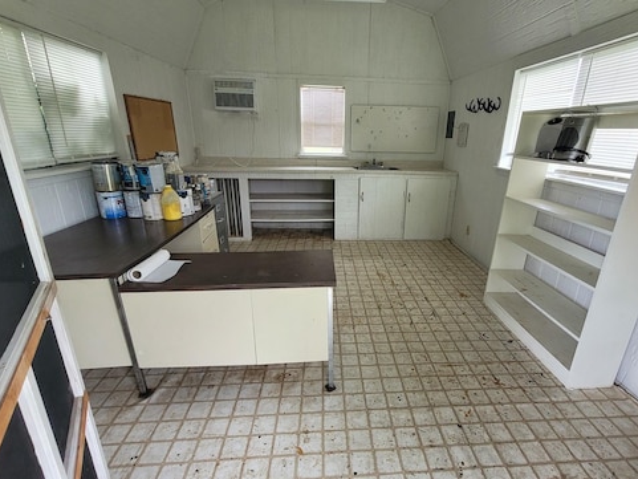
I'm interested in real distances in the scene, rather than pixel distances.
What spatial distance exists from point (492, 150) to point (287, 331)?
302 cm

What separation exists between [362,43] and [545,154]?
322 cm

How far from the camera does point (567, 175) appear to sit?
2352 mm

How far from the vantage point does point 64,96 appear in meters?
2.50

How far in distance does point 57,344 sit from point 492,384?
2.13 m

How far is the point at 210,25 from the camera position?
14.5ft

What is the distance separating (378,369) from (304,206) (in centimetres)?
333

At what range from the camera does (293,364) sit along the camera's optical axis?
7.29ft

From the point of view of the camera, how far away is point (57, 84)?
2441mm

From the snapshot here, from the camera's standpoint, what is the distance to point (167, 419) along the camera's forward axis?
1836 mm

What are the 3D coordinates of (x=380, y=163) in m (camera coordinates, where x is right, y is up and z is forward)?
(0.93, 1.12, 4.80)

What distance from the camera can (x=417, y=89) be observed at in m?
4.60

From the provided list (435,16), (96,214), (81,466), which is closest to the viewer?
(81,466)

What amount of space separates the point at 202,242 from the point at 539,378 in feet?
8.68

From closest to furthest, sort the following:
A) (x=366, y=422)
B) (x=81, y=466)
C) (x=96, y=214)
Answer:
(x=81, y=466), (x=366, y=422), (x=96, y=214)

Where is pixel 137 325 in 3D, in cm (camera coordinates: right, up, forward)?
(-92, -44, 181)

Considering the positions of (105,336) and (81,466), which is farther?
(105,336)

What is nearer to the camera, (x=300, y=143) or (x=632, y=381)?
(x=632, y=381)

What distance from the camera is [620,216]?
156 centimetres

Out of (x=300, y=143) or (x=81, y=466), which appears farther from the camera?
(x=300, y=143)

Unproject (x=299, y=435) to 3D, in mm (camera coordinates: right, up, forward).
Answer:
(-88, -988, 1681)

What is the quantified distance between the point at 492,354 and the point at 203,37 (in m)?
4.91

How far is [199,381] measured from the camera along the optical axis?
210 cm
